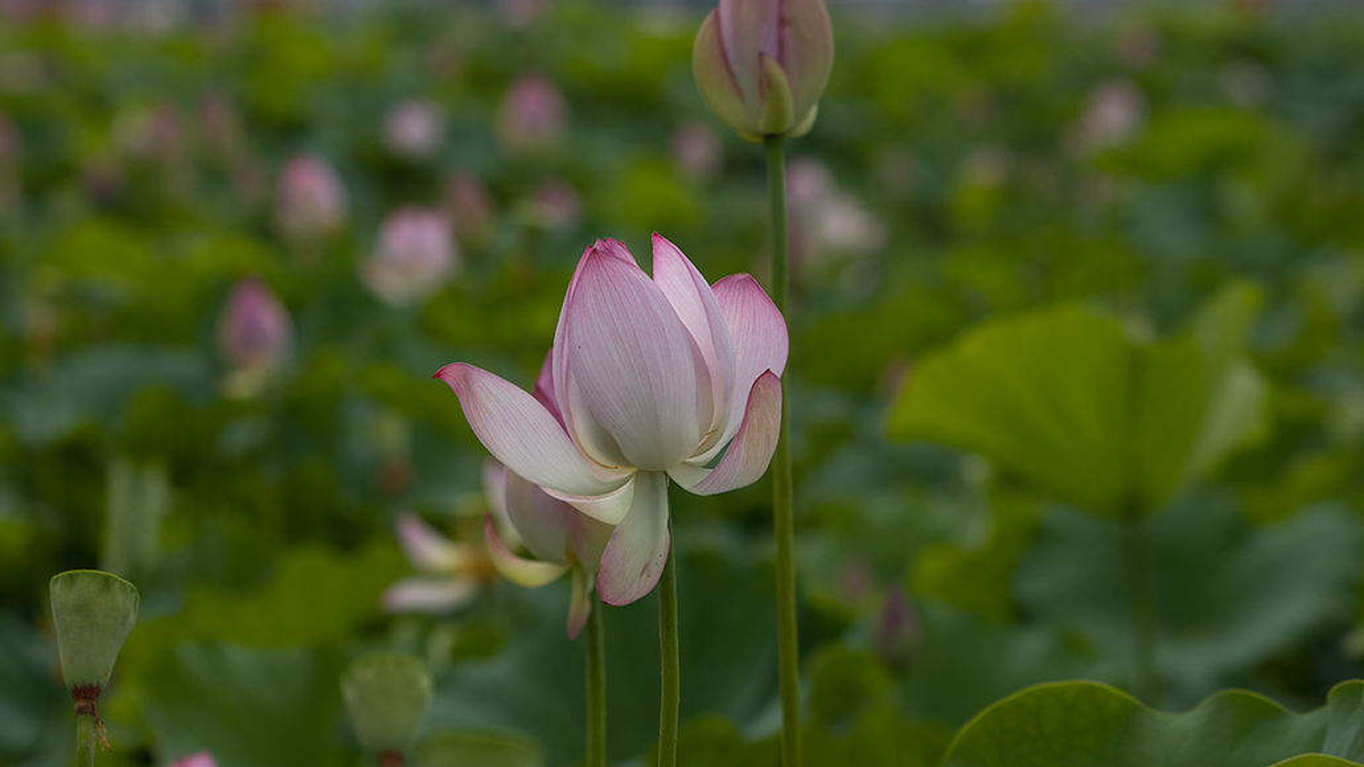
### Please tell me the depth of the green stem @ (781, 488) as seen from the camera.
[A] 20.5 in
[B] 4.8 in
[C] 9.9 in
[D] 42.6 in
D

